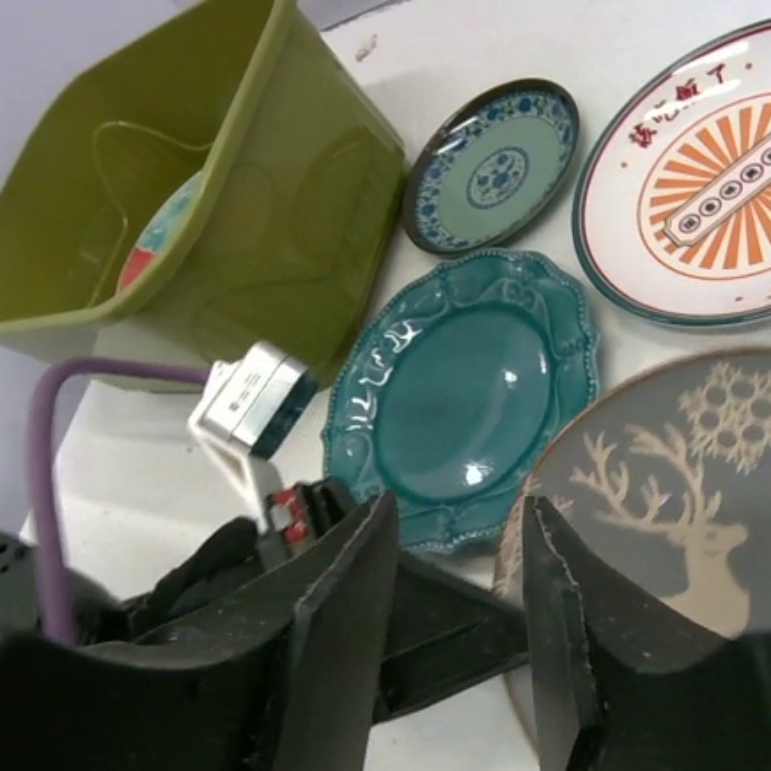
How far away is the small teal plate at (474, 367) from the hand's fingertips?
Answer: About 302 mm
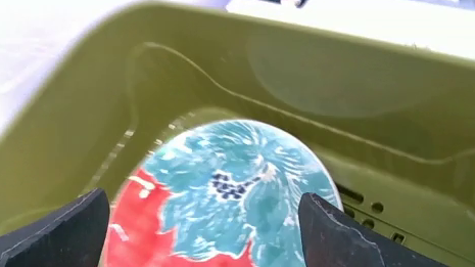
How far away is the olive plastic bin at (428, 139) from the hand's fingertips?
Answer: About 178 mm
